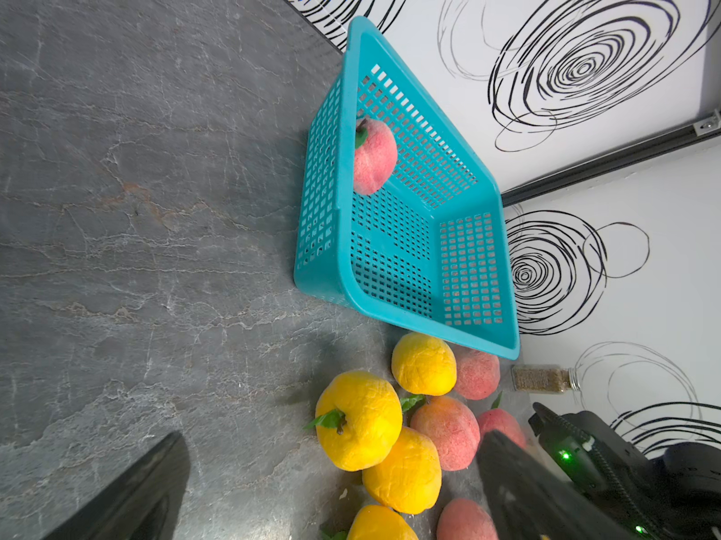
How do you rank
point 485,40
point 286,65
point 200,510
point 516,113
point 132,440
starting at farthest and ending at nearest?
point 516,113 > point 485,40 > point 286,65 > point 200,510 > point 132,440

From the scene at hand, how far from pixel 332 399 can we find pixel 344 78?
0.823ft

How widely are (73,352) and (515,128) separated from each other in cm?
79.4

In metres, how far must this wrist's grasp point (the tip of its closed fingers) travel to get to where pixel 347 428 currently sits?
0.169

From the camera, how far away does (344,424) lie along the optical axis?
0.819ft

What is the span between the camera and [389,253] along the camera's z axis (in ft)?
1.395

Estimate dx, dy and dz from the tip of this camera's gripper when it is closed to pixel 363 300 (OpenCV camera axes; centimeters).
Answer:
(1.0, -3.1, 11.4)

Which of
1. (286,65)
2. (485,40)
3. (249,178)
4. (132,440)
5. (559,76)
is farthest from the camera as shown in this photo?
(559,76)

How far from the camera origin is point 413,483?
0.276m

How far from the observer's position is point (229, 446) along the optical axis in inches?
8.64

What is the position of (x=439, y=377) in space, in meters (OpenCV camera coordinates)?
(0.086, 0.113, 0.344)

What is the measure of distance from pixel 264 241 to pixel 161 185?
92 millimetres

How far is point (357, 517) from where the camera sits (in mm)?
269

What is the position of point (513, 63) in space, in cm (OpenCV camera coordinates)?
(25.5, -32.8, 54.2)

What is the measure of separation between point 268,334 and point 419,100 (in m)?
0.295

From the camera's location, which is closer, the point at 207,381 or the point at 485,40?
the point at 207,381

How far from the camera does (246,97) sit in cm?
29.4

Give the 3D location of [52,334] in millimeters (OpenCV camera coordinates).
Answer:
(-177, 35, 157)

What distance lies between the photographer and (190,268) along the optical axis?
22.2cm

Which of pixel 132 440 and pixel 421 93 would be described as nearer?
pixel 132 440

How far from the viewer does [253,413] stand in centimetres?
23.8

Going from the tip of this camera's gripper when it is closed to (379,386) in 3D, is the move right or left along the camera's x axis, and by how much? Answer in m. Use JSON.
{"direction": "right", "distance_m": 0.024}

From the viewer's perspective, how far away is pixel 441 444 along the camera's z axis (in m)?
0.347

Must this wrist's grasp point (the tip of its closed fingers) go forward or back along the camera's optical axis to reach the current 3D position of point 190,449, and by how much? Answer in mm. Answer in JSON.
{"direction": "forward", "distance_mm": 104}

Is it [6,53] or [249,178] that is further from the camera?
[249,178]

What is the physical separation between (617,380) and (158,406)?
0.886m

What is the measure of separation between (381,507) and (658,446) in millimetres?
703
